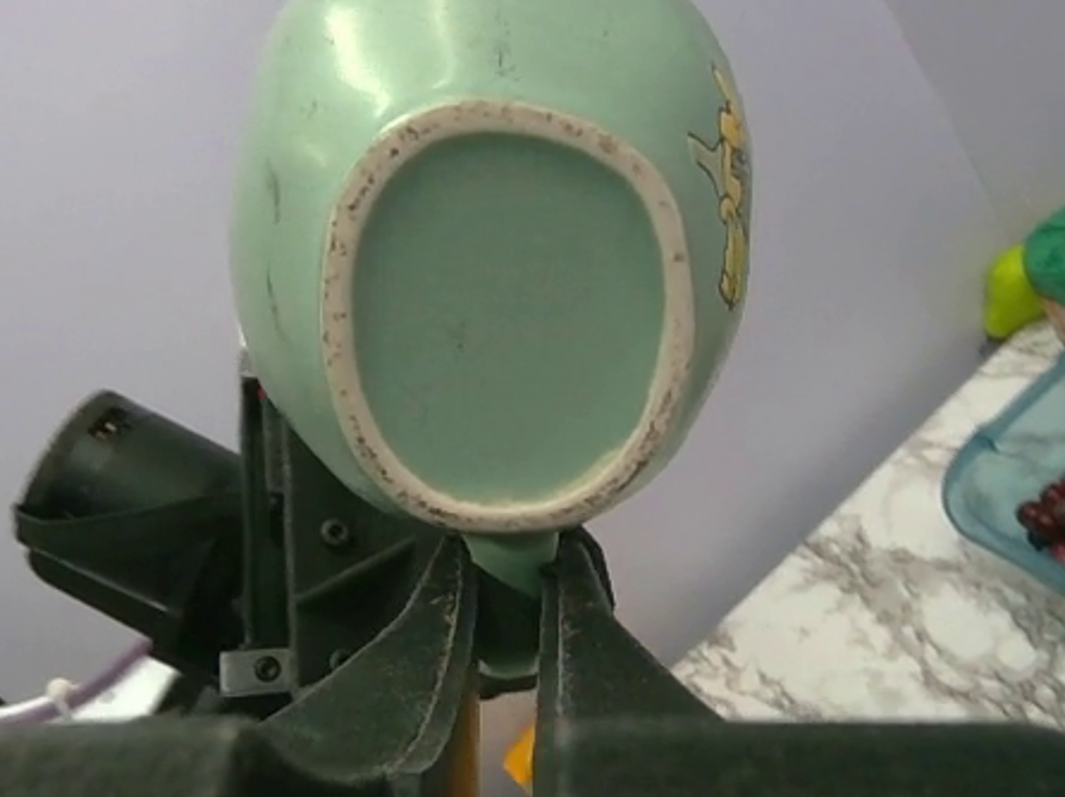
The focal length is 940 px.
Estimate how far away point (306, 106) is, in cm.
11.9
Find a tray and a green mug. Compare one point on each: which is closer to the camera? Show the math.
Tray: at (1049, 430), depth ≈ 70.1 cm
Green mug: at (493, 232), depth ≈ 11.4 cm
Compare the depths: 11.4 < 70.1
Closer to the camera: green mug
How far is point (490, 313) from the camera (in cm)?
11.9
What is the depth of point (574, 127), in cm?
10.8
